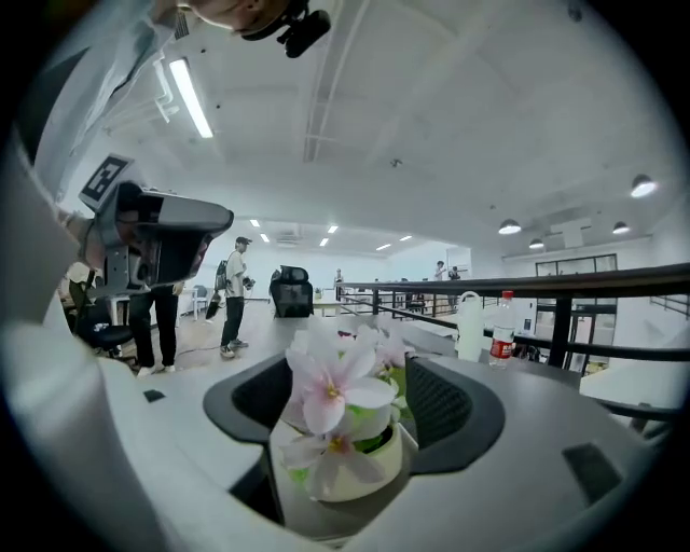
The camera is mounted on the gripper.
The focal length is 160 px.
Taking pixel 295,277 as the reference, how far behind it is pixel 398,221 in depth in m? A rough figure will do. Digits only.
2.0
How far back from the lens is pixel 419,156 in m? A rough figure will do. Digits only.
2.7
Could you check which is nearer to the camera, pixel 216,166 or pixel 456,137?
pixel 456,137
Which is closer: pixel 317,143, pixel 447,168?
pixel 317,143
